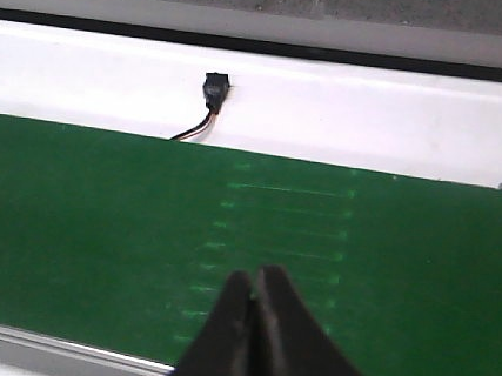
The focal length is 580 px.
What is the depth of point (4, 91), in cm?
54.8
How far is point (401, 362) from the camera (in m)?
0.287
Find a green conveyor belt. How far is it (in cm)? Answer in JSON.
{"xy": [477, 300], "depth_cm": 30.4}
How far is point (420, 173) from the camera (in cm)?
44.4
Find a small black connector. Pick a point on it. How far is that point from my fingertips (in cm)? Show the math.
Where the fingertips would meet: at (265, 315), depth ≈ 11.7 cm
Small black connector: at (215, 87), depth ≈ 50.1 cm
Ahead = object depth - fingertip depth = 50.1 - 11.7 = 38.4 cm
Right of the fingertips ≈ -3.3 cm
Down from the fingertips ≈ -9.2 cm
Total distance = √(ahead² + right² + down²) = √(38.4² + (-3.3)² + (-9.2)²) = 39.6 cm
